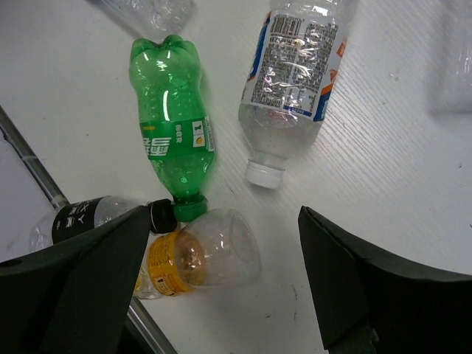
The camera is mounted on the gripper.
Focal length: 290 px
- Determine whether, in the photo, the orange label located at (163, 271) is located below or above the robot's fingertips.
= below
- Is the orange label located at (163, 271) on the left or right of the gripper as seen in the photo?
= left
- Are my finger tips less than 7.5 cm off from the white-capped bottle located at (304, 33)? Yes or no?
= no
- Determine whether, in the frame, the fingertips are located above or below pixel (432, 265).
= above
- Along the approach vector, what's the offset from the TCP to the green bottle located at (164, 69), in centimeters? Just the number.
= 13.4
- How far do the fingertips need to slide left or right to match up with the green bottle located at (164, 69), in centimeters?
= left: 5.2
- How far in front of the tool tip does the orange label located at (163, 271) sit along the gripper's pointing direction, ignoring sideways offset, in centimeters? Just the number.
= 1.2
